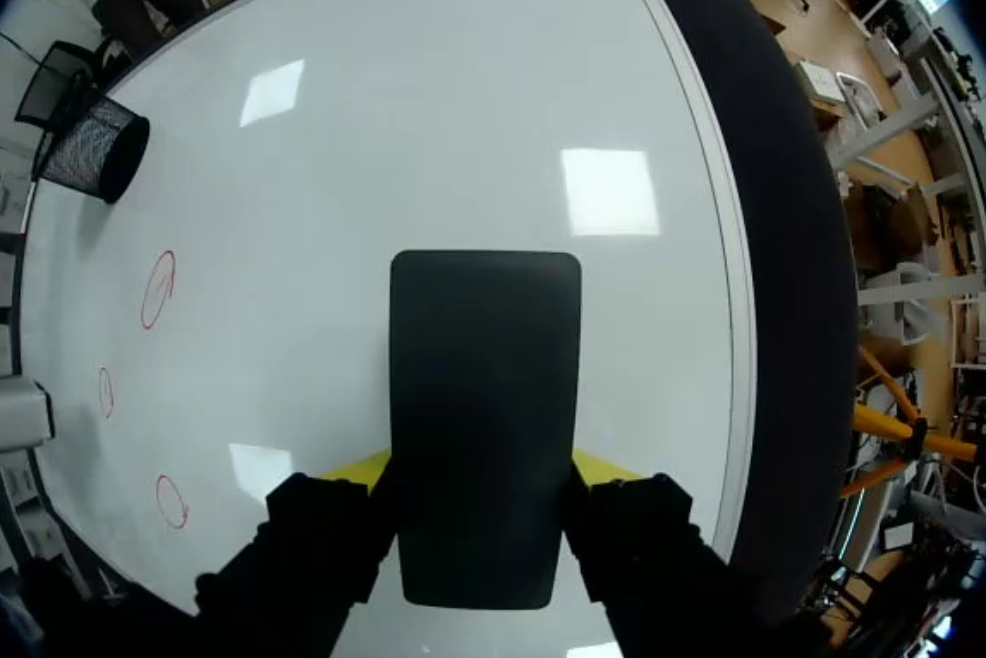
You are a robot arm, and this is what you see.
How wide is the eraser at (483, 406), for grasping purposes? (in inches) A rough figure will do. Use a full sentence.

The width across the eraser at (483, 406) works out to 2 inches.

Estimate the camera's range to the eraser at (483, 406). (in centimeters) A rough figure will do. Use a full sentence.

The estimated depth of the eraser at (483, 406) from the camera is 9 centimeters.

